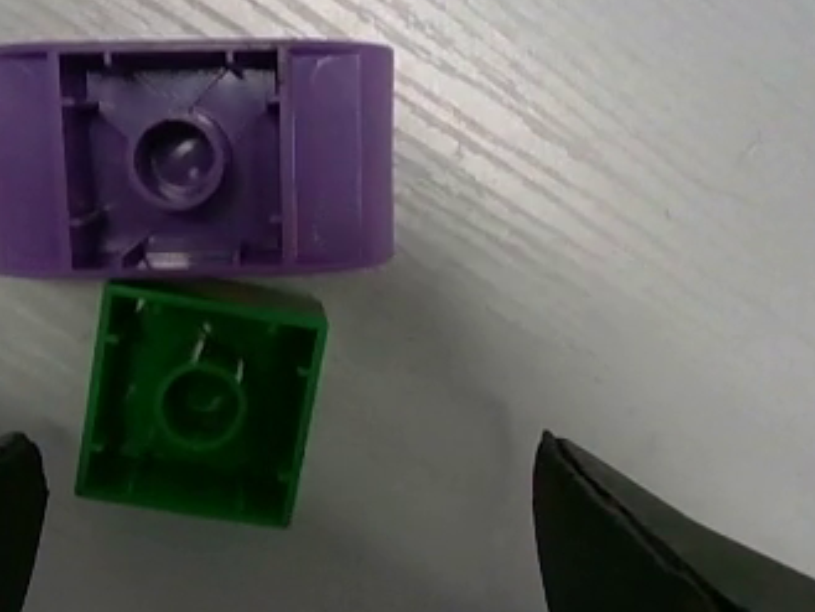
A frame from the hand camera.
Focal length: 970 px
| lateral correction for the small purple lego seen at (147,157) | Left |
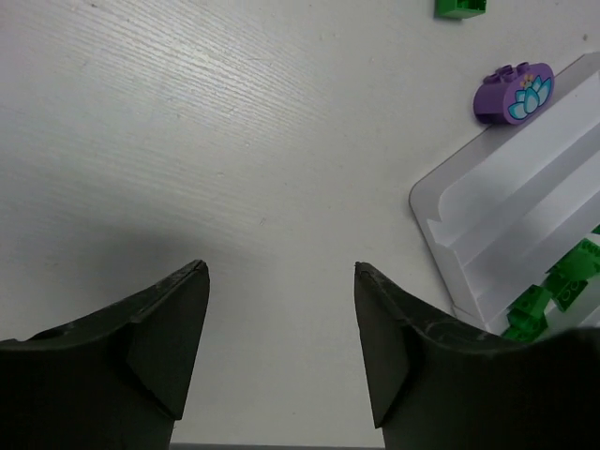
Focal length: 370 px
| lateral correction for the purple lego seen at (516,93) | Right |
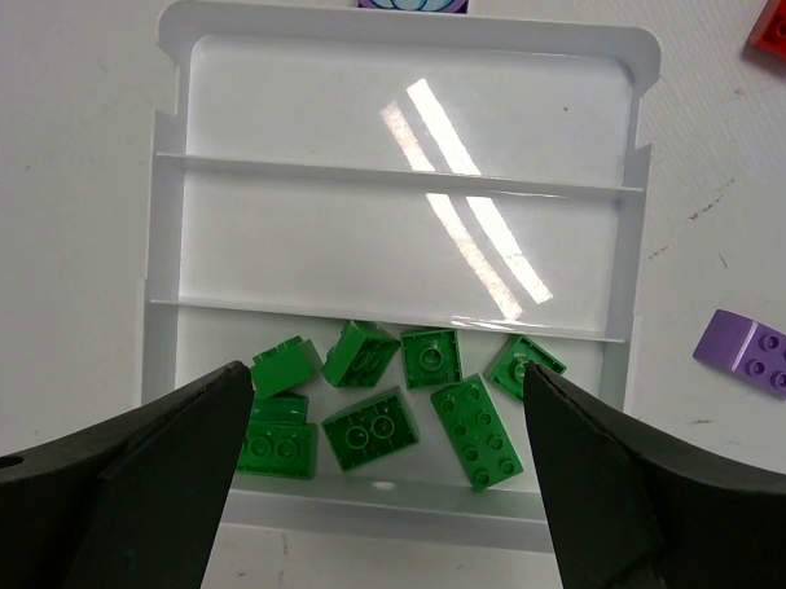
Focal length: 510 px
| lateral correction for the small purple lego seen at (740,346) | Right |
